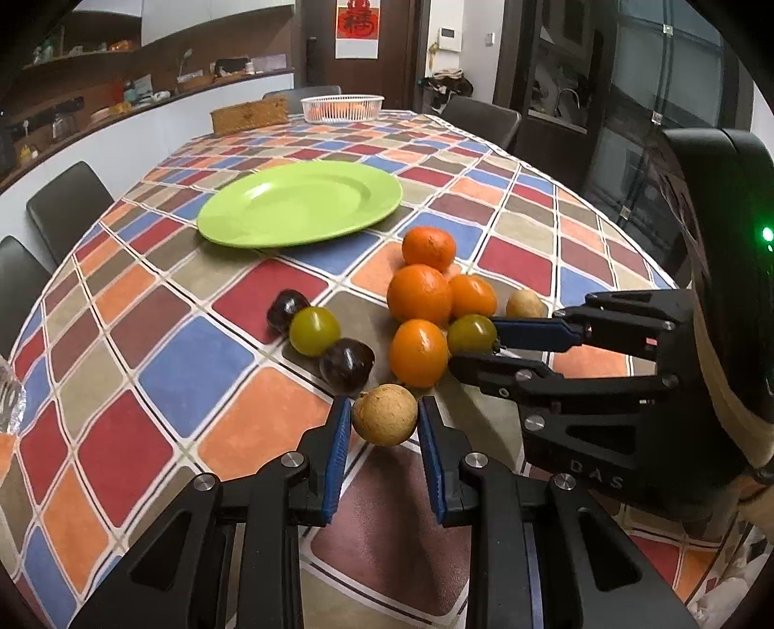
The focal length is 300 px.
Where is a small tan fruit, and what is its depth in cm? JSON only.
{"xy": [385, 411], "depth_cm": 11.0}
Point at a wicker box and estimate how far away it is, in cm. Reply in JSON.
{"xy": [267, 112], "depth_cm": 70.4}
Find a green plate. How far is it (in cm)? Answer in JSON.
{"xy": [305, 202], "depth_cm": 29.7}
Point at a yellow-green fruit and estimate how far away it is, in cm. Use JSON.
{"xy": [471, 333], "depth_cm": 15.7}
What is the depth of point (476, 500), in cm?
6.7
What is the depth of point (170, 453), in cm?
11.9
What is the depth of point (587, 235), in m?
0.31
